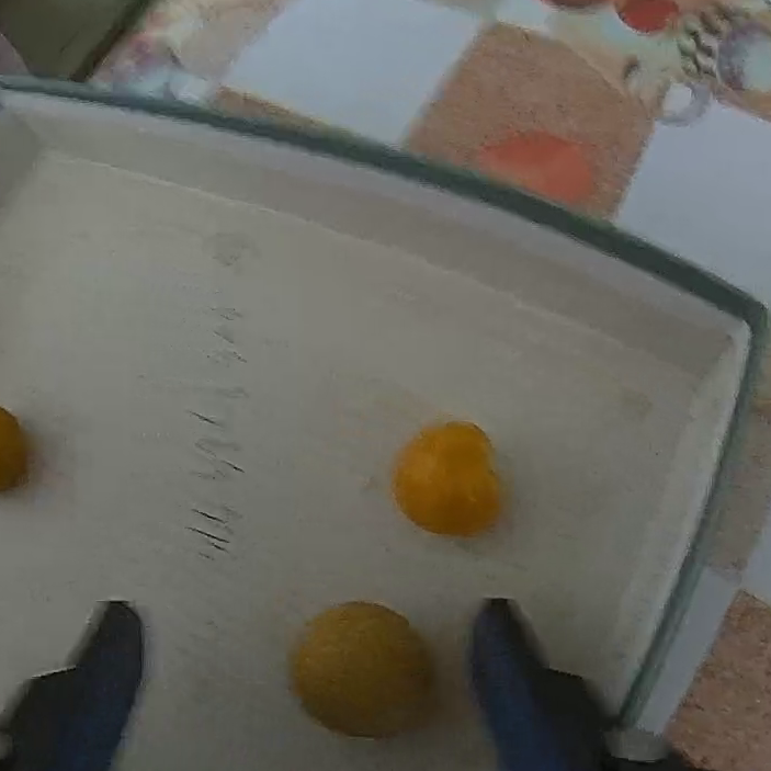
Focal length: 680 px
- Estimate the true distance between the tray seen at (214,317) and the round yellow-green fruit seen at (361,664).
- 3.6 inches
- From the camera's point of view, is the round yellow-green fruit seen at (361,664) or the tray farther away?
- the tray
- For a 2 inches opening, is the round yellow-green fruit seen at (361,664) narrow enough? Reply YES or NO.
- YES
